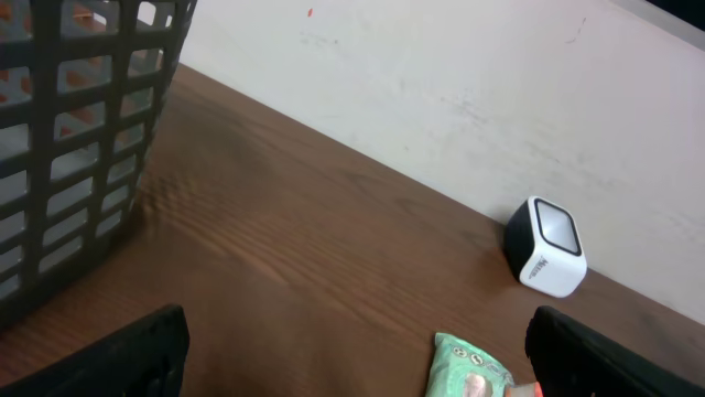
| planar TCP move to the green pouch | Right 91 mm, then down 179 mm. |
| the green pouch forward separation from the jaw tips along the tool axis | 122 mm. |
